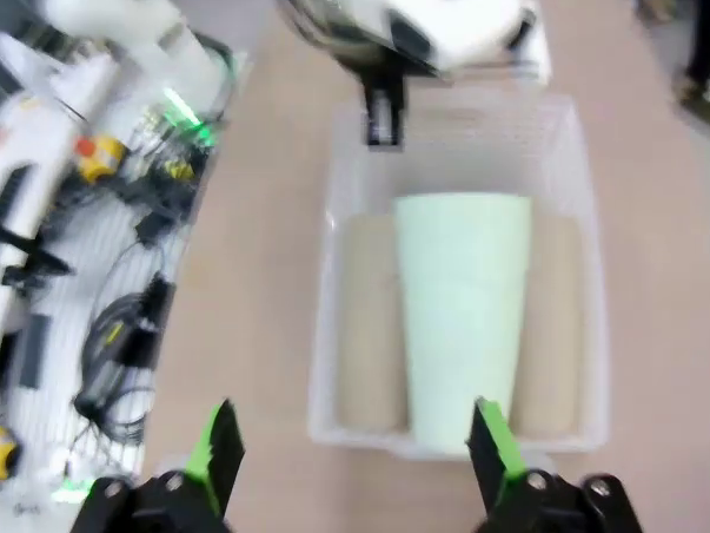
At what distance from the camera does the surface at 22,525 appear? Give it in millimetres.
341mm
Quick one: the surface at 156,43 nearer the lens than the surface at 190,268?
no
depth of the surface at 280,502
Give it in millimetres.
338mm
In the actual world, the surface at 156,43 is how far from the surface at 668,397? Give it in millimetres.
827mm
